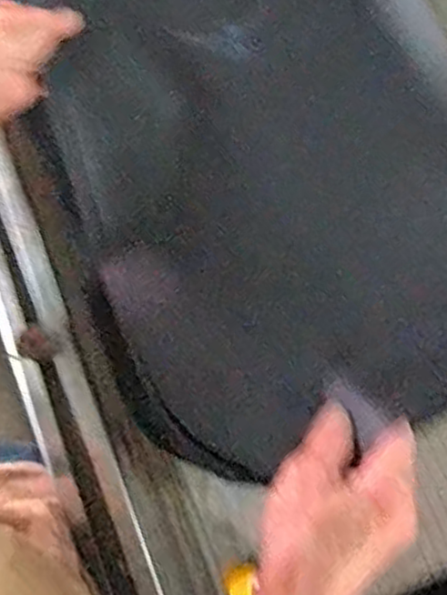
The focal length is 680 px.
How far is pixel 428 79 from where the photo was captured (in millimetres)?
544

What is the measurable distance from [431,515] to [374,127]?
11.66 inches

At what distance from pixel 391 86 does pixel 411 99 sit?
2.0 centimetres

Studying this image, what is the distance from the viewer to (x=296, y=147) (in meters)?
0.552

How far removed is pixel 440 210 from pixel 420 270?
51mm

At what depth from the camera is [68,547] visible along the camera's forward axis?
0.516m

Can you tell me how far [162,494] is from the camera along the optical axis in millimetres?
538

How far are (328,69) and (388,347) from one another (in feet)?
0.766

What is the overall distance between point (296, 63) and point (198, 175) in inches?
5.04

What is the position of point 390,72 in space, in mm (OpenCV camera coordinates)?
(143, -193, 547)

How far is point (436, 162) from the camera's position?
1.749 feet

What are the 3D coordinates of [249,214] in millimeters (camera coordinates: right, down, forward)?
(22, -71, 557)

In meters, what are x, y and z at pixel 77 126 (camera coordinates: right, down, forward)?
(-0.117, -0.140, 0.535)

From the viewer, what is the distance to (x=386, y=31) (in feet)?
1.808

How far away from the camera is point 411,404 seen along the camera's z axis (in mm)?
516

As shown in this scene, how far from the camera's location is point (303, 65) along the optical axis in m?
0.550

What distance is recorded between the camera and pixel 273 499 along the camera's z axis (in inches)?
15.15
